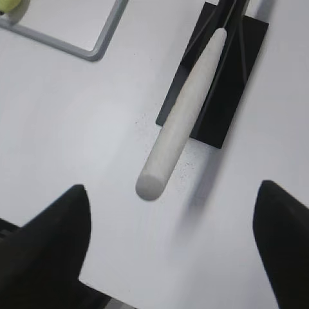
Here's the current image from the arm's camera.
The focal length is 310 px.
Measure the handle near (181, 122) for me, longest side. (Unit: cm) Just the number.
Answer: 13.1
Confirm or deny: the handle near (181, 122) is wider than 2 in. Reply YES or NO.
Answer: NO
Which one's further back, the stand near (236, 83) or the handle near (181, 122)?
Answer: stand
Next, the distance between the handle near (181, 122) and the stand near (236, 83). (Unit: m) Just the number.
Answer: 0.167
